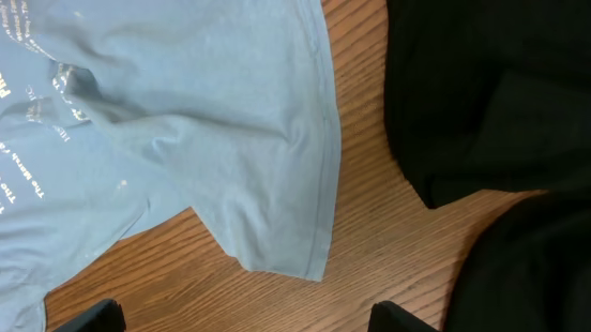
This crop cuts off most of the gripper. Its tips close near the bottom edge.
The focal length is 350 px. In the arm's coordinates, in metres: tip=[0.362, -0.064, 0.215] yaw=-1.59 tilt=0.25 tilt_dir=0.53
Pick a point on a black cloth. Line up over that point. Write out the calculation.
Black cloth: pixel (487, 86)
Where the gripper would land: (279, 178)
Error right in the picture ~ 0.157 m
Error up in the picture ~ 0.079 m
Picture right, in the arm's axes = (cos(yaw), sin(yaw)) = (cos(-1.59), sin(-1.59)) = (-0.019, -1.000)
Picture up, in the arm's axes = (-sin(yaw), cos(yaw)) = (1.000, -0.019)
Move = error right * picture right + error up * picture up = 0.157 * (-0.019, -1.000) + 0.079 * (1.000, -0.019) = (0.076, -0.159) m
Target = tip + move = (0.362, -0.064) + (0.076, -0.159) = (0.438, -0.223) m
Length of the move = sqrt(0.076**2 + (-0.159)**2) = 0.176 m
Lined up already (within 0.02 m)? 0.176 >= 0.02, so no
